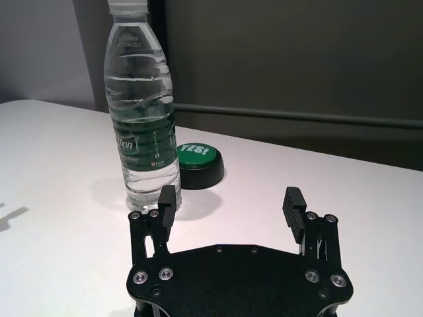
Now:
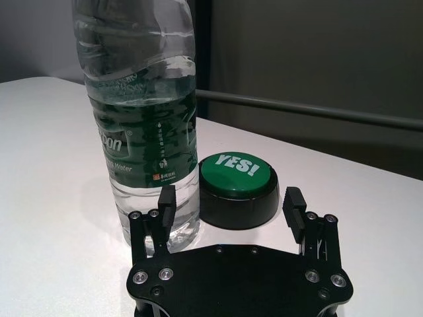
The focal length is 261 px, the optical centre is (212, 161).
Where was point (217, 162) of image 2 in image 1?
[181, 149]
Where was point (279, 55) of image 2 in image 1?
[226, 70]
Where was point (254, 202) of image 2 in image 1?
[207, 170]
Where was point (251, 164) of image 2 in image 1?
[203, 148]
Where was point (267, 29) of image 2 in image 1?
[214, 50]
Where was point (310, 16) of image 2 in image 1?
[247, 39]
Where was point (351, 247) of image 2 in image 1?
[266, 190]
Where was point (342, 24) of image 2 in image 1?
[271, 44]
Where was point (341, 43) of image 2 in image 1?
[272, 59]
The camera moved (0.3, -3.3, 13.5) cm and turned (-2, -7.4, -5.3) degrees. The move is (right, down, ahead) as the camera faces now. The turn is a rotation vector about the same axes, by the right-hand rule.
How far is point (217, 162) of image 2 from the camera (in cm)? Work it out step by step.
In image 1: (181, 149)
Lens distortion: small
With the camera's turn undone = (181, 149) rotated by (2, 7.4, 5.3) degrees = (216, 139)
Parallax in y = 139 - 162 = -23 px
Pixels from centre = 139 - 161 = -22 px
Depth = (focal length * move down - pixels from centre * move ahead) / parallax = (261 * (-3.3) - (-22) * 13.5) / (-23) = (-861.3 - (-297)) / (-23) = -564.3 / (-23) = 24.5 cm
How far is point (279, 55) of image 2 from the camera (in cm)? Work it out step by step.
In image 1: (226, 70)
Lens distortion: small
With the camera's turn undone = (226, 70) rotated by (2, 7.4, 5.3) degrees = (270, 61)
Parallax in x = 270 - 279 = -9 px, too small to triangulate
Depth by eye ~ 71.8 cm
